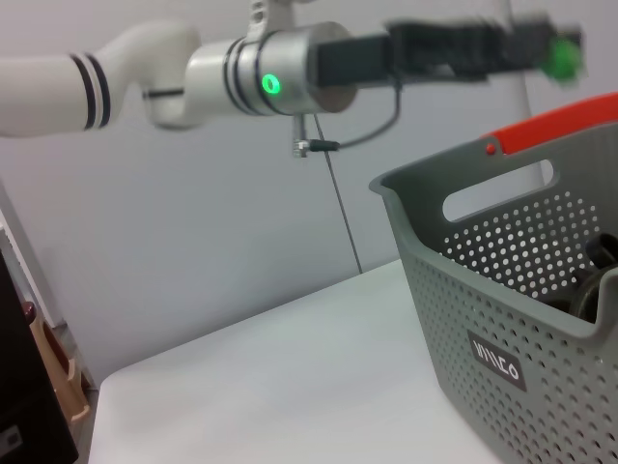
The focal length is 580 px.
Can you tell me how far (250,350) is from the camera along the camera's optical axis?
0.722 m

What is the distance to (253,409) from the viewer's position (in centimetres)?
59.0

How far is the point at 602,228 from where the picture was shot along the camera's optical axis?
0.546 metres

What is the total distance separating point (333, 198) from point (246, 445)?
39.4 cm

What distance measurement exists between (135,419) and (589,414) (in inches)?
19.95

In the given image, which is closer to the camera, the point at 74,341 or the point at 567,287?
the point at 567,287

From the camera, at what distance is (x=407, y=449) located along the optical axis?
46.4cm

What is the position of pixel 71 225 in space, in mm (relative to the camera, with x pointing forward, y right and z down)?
(757, -312, -12)

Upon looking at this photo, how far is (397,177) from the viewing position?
19.28 inches

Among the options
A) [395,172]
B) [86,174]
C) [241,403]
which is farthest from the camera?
[86,174]

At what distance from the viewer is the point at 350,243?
0.851m

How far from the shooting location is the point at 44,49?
2.326 feet

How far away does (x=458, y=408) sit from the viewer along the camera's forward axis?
1.542 feet

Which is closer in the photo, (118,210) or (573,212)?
(573,212)

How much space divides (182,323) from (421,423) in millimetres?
428

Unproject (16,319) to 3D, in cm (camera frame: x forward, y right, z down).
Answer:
(74.0, -37.3, 10.6)

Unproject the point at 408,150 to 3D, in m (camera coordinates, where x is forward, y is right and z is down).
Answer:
(0.846, 0.136, -0.122)

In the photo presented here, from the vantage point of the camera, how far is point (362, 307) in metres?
0.741

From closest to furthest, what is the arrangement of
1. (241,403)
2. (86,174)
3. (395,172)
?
(395,172) < (241,403) < (86,174)

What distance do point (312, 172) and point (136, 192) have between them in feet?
0.778

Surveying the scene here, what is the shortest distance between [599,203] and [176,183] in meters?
0.505

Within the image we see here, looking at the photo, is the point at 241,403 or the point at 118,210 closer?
the point at 241,403

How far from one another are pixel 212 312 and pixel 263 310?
0.232ft
